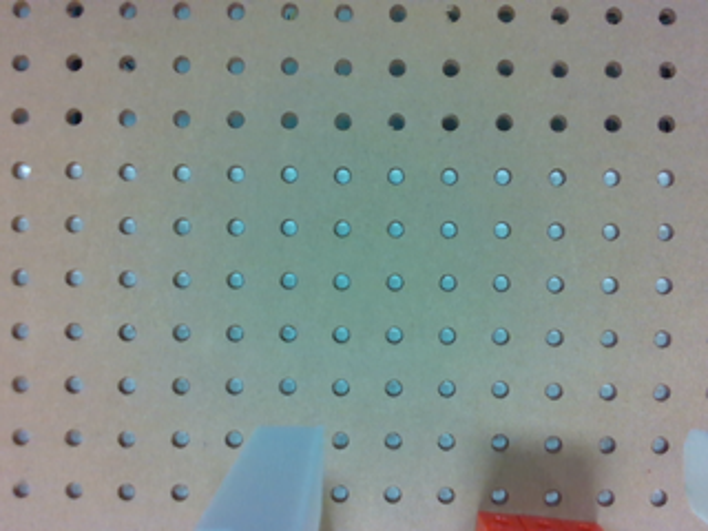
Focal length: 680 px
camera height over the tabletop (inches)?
13 in
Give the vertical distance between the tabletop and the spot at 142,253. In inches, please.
0 in
